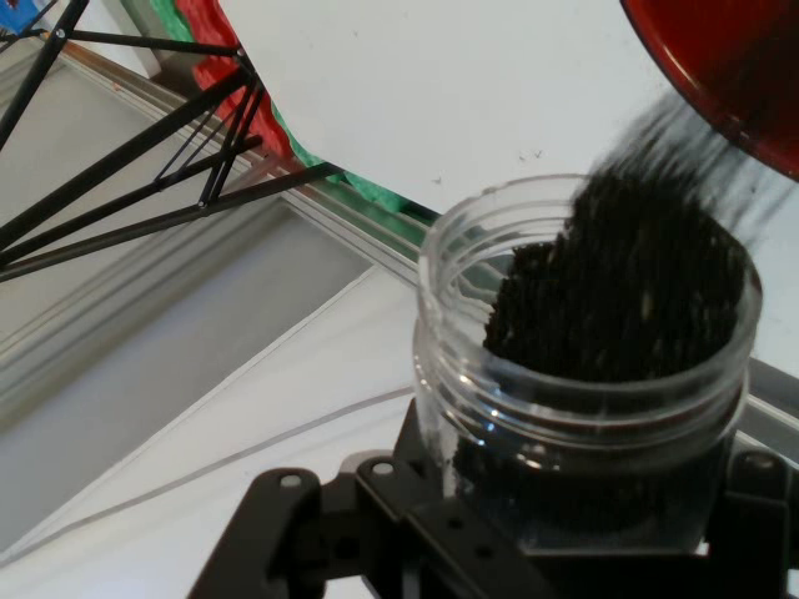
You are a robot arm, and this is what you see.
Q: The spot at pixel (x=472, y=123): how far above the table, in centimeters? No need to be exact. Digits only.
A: 0
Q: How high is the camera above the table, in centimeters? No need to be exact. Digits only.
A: 22
